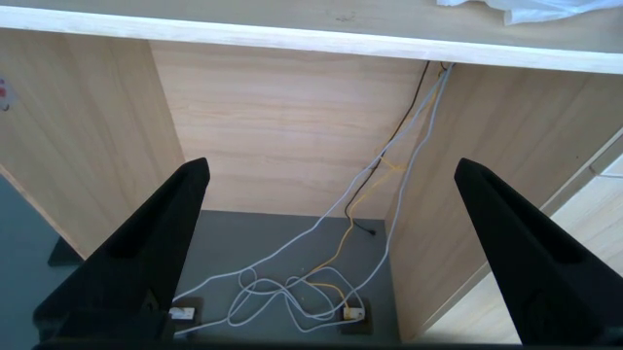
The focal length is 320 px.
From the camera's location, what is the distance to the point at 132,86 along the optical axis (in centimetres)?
75.5

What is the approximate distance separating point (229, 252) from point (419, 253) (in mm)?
653

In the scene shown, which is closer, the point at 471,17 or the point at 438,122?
the point at 471,17

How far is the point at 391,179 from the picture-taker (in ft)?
3.705

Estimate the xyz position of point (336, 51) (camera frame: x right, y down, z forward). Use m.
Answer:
(0.019, -0.106, 0.268)

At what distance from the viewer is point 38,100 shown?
501 mm

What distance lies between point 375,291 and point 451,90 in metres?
0.695

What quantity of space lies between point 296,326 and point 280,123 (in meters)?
0.640

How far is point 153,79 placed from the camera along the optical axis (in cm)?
84.0

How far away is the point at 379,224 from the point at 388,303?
0.305 m

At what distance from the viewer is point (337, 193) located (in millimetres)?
1196

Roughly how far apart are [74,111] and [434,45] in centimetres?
60.3

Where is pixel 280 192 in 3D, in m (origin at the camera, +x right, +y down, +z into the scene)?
(-0.119, 0.039, 1.201)

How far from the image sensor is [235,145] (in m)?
1.040

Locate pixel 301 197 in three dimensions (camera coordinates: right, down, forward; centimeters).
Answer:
(-4.5, 6.1, 122.2)

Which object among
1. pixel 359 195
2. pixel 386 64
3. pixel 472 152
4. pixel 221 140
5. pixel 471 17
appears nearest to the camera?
pixel 471 17

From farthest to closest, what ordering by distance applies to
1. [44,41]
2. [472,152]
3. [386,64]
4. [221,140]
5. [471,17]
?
[221,140]
[386,64]
[472,152]
[44,41]
[471,17]

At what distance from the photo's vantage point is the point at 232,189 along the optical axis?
1.196 m

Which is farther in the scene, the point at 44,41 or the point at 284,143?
the point at 284,143

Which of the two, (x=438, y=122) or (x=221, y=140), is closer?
(x=438, y=122)

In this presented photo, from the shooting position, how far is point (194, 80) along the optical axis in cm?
87.7

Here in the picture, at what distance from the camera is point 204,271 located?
3.730 feet

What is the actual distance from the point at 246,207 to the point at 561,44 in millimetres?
1122
